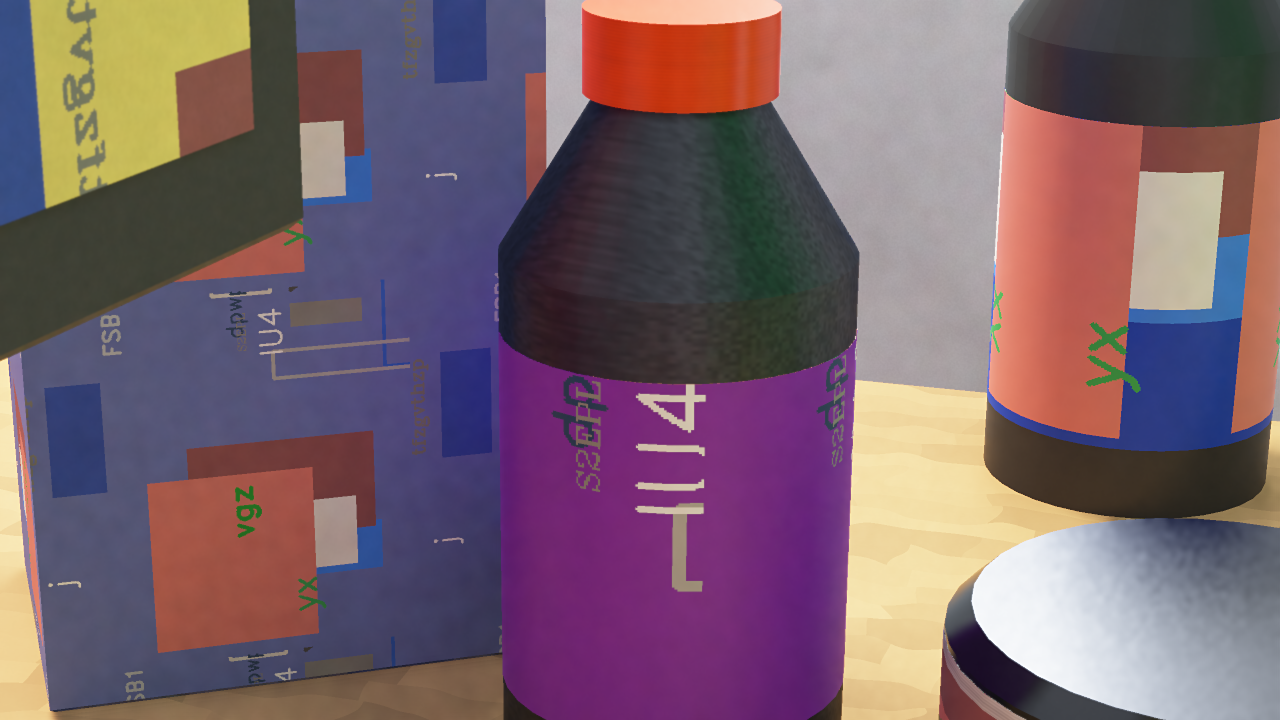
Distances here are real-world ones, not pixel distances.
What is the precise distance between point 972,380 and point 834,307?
1.939 ft

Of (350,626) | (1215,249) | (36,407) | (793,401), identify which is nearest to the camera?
(793,401)

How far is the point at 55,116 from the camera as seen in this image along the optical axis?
19.7 cm

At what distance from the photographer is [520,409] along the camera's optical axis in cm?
36.0

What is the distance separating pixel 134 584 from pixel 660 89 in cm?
13.1

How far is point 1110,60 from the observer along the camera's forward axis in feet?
1.518

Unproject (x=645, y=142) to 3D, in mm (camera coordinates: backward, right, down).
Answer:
(-346, 1, -32)

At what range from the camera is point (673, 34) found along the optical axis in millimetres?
341

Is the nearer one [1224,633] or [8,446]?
[1224,633]

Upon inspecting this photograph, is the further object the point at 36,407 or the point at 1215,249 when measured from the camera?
the point at 1215,249

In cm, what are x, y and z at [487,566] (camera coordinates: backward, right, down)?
(-42.0, -2.7, 3.7)

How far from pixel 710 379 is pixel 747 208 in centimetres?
2.6

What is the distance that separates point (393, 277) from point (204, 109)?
0.181 m

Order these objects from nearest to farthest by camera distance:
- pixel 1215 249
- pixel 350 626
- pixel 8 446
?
pixel 350 626 → pixel 1215 249 → pixel 8 446

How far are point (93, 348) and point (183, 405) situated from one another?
1.8 cm

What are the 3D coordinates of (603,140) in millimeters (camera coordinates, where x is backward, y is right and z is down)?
(-350, -5, -32)

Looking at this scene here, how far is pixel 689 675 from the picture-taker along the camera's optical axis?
14.15 inches

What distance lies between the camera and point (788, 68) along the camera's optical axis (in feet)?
3.006

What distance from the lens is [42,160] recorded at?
19.6 centimetres

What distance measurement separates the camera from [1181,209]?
18.44 inches

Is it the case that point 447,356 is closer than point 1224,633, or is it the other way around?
point 1224,633

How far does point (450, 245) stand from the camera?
1.310 feet

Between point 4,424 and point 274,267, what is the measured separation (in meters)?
0.172
